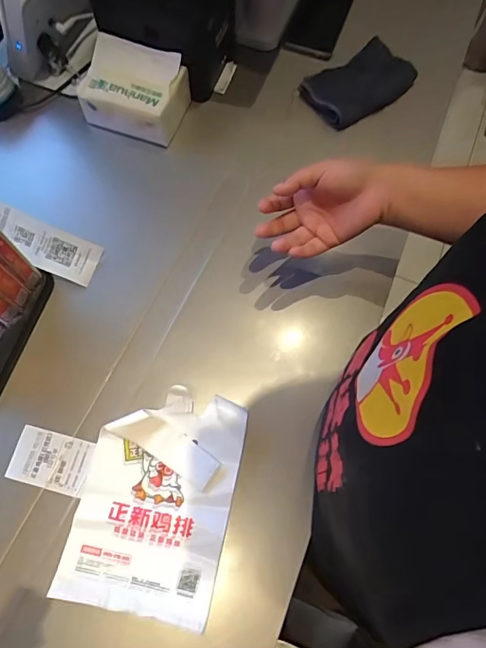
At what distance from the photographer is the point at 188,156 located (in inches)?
24.56

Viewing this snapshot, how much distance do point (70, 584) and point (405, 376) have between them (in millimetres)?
372

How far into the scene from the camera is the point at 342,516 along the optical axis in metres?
0.331

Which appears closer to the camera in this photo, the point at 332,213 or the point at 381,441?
the point at 381,441

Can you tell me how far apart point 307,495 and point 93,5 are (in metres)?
0.637

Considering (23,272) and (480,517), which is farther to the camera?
(23,272)

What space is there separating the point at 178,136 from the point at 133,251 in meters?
0.217

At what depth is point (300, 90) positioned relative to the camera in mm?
633

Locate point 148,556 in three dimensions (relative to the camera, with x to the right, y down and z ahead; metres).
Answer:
(-0.093, 0.229, 0.441)

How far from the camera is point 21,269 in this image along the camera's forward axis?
47.7cm

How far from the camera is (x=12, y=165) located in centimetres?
67.6

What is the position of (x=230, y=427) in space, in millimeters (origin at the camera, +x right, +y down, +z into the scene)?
(-13, 107, 463)

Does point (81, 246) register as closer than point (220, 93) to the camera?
Yes

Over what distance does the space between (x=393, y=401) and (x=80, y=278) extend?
1.312 ft

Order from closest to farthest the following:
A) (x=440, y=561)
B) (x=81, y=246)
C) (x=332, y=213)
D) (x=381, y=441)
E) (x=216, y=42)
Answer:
1. (x=440, y=561)
2. (x=381, y=441)
3. (x=332, y=213)
4. (x=81, y=246)
5. (x=216, y=42)

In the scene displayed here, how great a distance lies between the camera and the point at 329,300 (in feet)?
1.769

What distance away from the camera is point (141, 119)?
22.58 inches

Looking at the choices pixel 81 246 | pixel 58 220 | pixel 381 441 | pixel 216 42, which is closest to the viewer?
pixel 381 441

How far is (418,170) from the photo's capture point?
42.5cm

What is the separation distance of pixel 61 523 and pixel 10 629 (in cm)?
9.9

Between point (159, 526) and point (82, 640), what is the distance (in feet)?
0.404

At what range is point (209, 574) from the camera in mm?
429

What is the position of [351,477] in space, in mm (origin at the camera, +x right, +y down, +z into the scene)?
(77, 109, 316)
